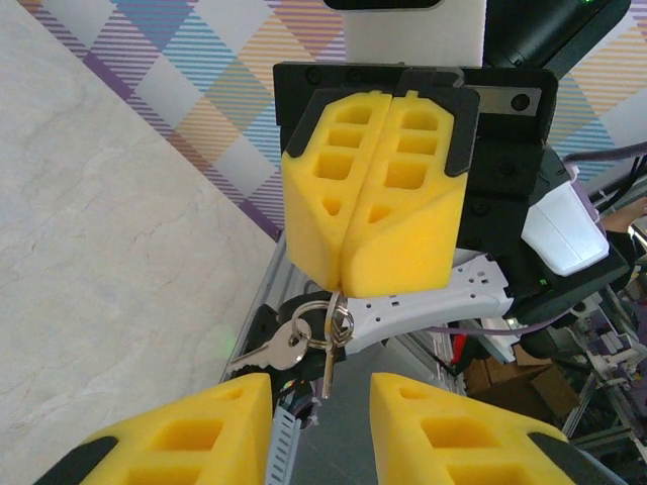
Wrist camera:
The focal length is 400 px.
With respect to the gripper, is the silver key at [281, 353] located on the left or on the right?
left
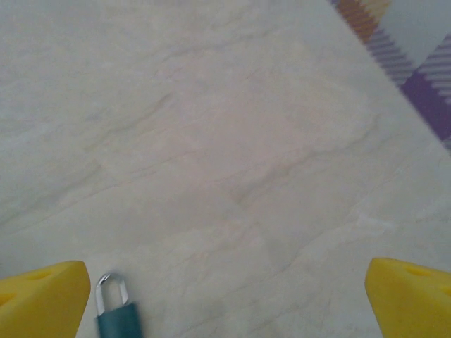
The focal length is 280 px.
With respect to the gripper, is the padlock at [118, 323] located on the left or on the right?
left
